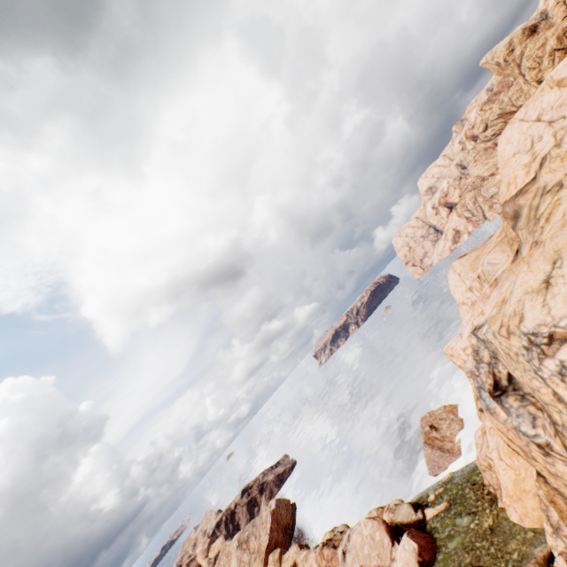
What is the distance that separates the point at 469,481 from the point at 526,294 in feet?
119

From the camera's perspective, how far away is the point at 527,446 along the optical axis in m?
15.2

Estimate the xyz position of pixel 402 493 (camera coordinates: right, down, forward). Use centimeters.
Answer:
(2017, 3547, 4800)

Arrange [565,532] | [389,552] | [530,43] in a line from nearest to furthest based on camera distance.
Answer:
[565,532], [389,552], [530,43]

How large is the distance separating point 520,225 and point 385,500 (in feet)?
167

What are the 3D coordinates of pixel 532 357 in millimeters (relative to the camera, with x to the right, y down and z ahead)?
(10936, 3256, 12477)

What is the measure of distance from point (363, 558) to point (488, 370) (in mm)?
32976

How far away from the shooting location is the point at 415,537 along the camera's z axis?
3250cm

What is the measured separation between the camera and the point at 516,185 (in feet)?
103

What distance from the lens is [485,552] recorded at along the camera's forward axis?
25688 millimetres

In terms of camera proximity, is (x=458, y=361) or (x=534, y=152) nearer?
(x=458, y=361)

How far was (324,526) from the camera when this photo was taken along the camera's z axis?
5997 centimetres

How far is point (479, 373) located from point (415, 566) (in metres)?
26.8

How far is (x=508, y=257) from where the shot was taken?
96.0ft

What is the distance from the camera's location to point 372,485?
2232 inches

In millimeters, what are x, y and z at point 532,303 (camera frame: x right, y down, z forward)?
(11065, 884, 12578)

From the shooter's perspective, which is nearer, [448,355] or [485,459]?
[448,355]

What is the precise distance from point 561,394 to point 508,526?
24.6 metres

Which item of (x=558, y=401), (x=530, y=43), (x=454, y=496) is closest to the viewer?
(x=558, y=401)

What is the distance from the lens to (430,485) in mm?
44031

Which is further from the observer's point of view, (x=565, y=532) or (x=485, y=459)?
(x=485, y=459)

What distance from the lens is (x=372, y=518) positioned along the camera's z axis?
3709 centimetres

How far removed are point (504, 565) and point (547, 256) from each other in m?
27.2
